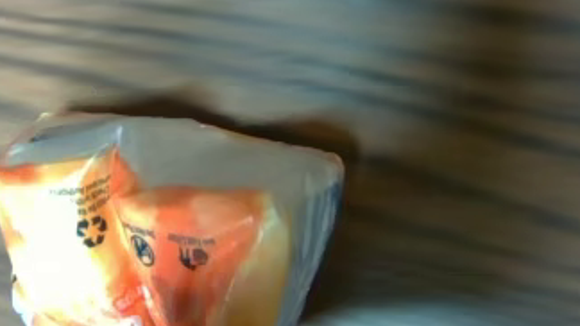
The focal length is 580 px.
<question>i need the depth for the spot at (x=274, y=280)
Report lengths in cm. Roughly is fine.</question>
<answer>8</answer>
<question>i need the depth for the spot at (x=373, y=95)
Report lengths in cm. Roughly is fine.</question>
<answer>9</answer>
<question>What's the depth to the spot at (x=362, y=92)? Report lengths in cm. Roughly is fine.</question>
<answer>9</answer>
